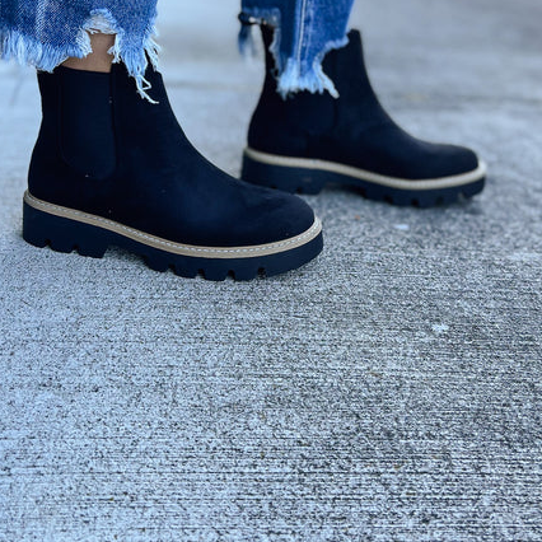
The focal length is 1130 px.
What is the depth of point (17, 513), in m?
0.745
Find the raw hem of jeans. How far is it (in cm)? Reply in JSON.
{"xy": [73, 48], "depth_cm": 92.2}
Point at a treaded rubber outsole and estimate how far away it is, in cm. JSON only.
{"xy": [188, 266], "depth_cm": 100.6}
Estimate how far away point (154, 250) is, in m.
1.016
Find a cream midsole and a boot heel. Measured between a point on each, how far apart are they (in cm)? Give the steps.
Cream midsole: at (172, 244), depth ≈ 100.5 cm
Boot heel: at (61, 233), depth ≈ 103.2 cm
Difference across the image ≈ 10.4 cm
Depth difference = 103.2 - 100.5 = 2.7 cm
Total distance = √(difference across the image² + depth difference²) = √(10.4² + 2.7²) = 10.7 cm
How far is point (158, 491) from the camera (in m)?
0.765
